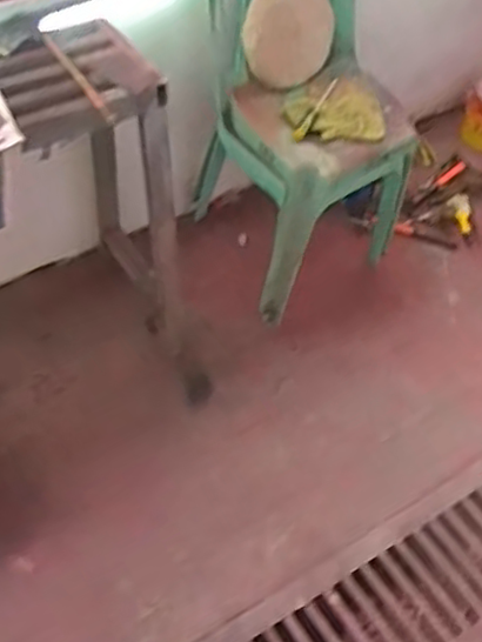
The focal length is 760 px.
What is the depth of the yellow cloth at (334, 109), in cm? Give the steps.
Opposite edges: (282, 110), (383, 111)
Physical size: about 22.3 cm
Apparent size = sqrt((383 - 282)^2 + (111 - 110)^2) = 101 px
Distance = focal length * physical size / apparent size = 760 * 22.3 / 101 = 167.8 cm
